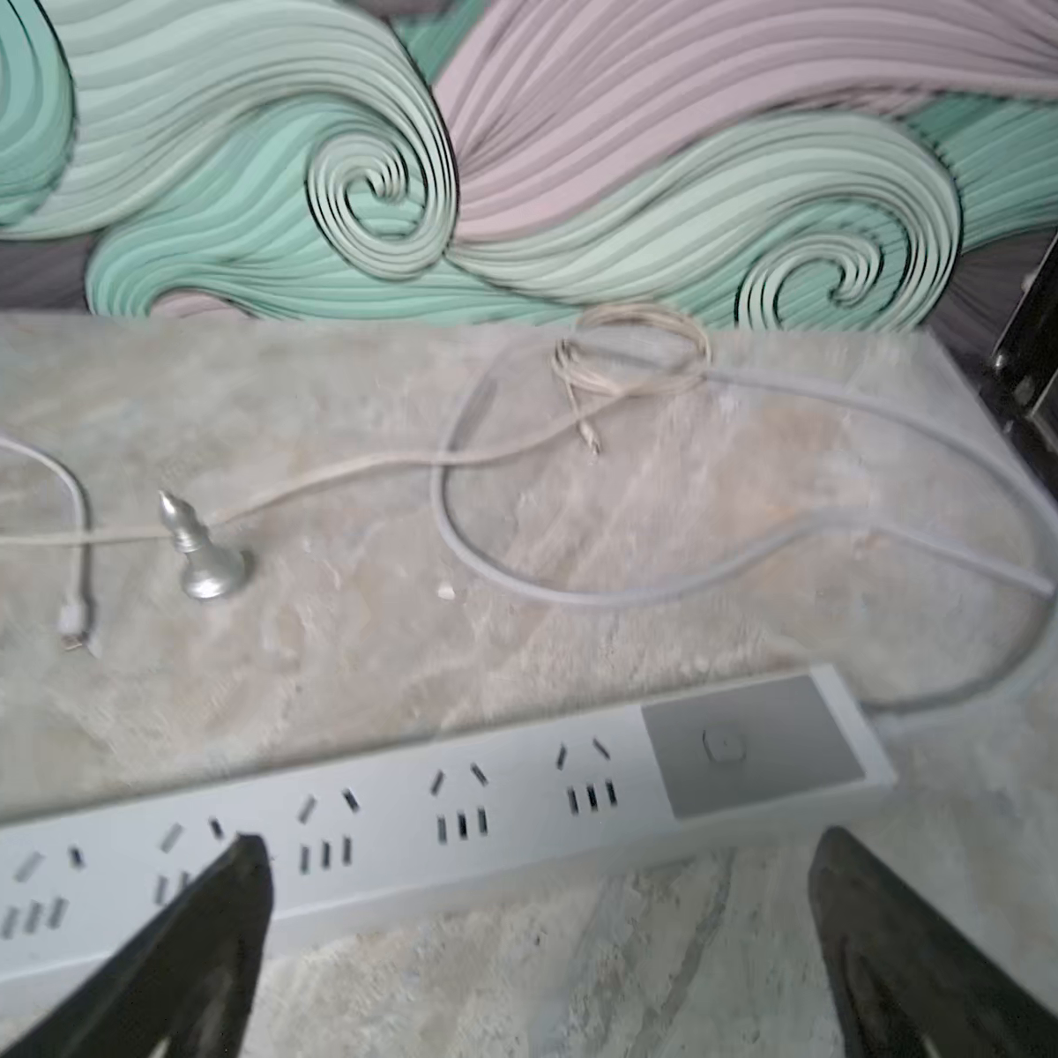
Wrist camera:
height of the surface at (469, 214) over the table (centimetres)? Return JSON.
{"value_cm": 7.2}

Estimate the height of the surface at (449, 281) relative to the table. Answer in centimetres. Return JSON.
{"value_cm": 2.6}

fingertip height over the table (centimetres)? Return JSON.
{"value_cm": 13.2}

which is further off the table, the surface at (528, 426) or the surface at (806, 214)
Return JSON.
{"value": "surface at (806, 214)"}

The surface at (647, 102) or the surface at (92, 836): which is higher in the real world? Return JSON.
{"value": "surface at (647, 102)"}

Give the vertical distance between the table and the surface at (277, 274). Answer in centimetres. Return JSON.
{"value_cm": 2.5}

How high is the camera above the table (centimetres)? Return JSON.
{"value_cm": 23.5}

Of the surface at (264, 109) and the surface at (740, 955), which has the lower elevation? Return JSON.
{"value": "surface at (740, 955)"}

